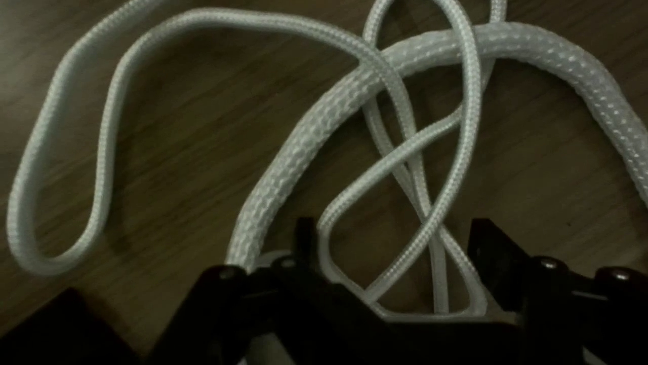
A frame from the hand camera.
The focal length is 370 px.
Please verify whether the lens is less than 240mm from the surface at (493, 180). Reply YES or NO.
YES

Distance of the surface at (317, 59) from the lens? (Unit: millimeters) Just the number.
160

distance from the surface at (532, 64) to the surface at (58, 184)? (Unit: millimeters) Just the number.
216

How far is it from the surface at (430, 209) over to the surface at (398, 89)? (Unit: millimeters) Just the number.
57

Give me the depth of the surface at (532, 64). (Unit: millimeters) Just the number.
170

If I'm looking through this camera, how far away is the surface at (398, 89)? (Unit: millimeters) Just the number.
149

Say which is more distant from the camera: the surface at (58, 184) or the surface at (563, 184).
surface at (563, 184)

